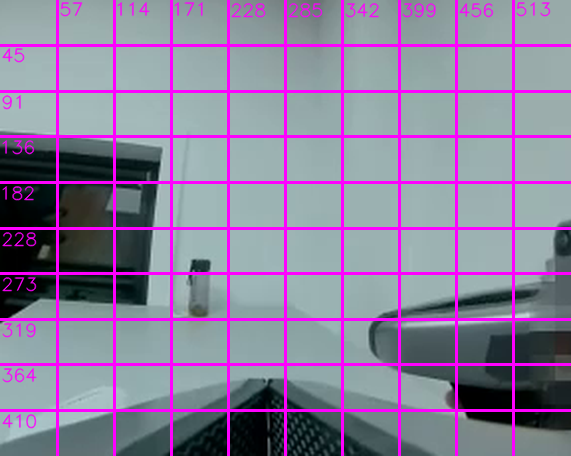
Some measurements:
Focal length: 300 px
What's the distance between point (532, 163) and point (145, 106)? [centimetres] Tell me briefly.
124 cm or so.
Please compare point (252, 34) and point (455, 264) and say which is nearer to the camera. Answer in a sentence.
It looks like point (455, 264) is nearer.
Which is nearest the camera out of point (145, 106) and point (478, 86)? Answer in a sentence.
Point (478, 86) is the nearer one.
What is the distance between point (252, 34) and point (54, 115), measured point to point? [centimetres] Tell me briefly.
Best guess: 88 cm.
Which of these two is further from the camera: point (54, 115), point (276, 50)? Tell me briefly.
Looks like point (276, 50).
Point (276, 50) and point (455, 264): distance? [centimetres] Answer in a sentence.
It comes to 112 cm.
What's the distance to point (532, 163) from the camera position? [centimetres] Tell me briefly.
Around 62 cm.
